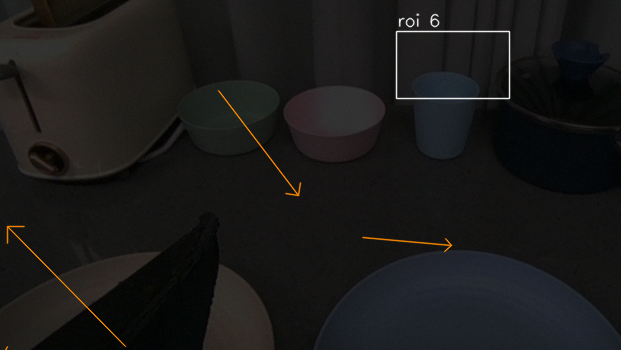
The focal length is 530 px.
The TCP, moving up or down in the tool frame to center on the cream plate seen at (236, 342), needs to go 25cm down.
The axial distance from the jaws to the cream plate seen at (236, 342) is 17cm.
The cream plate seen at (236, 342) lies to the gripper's left.
